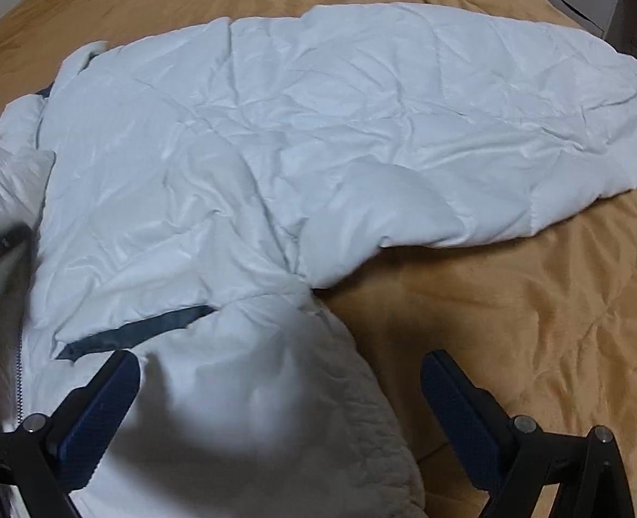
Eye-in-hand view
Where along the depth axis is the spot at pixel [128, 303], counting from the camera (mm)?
142 mm
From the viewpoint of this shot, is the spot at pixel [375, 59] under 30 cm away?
yes
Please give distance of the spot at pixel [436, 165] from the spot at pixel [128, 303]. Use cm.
17.5 cm
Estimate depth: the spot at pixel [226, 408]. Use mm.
113 mm
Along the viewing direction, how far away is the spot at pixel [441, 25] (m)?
0.211 m
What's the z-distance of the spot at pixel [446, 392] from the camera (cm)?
9.3 cm
